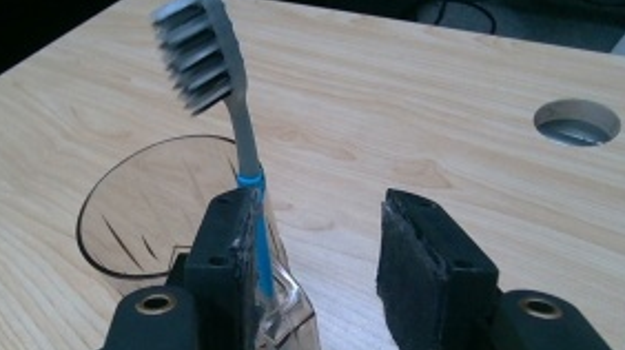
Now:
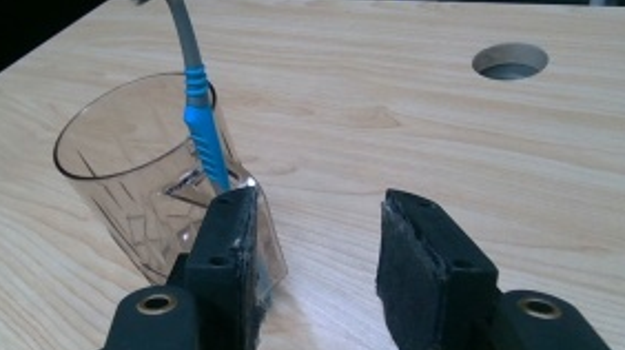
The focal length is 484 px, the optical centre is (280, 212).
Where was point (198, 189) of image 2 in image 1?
hidden
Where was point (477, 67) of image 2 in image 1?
[538, 121]
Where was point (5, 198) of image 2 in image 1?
[19, 215]
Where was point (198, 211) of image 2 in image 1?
hidden
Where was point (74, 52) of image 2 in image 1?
[99, 47]
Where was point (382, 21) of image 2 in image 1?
[434, 53]
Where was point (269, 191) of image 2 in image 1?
[303, 249]
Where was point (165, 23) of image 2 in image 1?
hidden
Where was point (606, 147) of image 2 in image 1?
out of view
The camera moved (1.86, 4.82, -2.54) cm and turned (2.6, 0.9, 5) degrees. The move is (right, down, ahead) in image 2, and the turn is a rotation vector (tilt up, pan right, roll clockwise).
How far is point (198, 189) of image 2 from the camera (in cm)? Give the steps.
Match in image 1: hidden, so can't triangulate
Depth ≈ 20.4 cm
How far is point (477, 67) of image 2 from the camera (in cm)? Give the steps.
Match in image 1: (538, 121)
Lens distortion: small
Without the rotation = (538, 121) rotated by (-2.6, -0.9, -5) degrees = (518, 123)
Shift in y = 123 - 67 = 56 px
Pixels from centre = 123 - 212 = -89 px
Depth = (focal length * move down - pixels from centre * move ahead) / shift = (484 * 4.82 - (-89) * (-2.54)) / 56 = (2332.88 - 226.06) / 56 = 2106.82 / 56 = 37.6 cm
